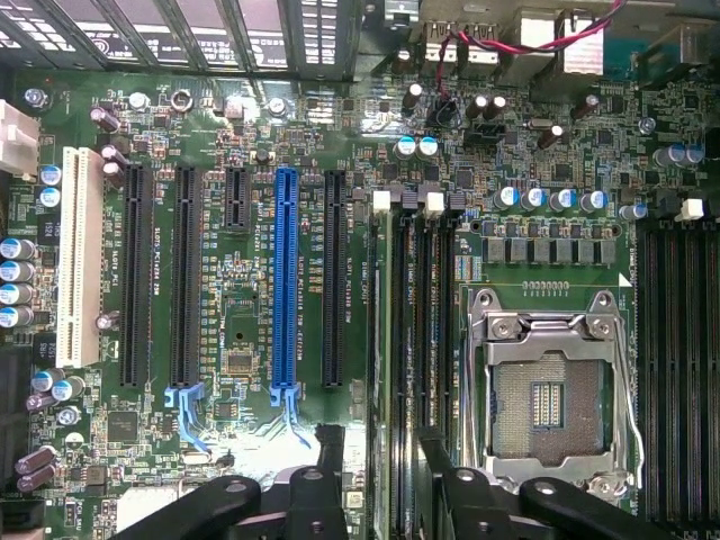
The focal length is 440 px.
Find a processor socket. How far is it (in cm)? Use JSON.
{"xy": [546, 388], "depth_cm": 19.8}
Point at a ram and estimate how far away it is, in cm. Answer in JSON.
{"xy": [383, 339], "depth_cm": 19.3}
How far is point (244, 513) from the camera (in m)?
0.085
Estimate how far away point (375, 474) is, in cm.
19.2
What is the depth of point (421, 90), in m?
0.187
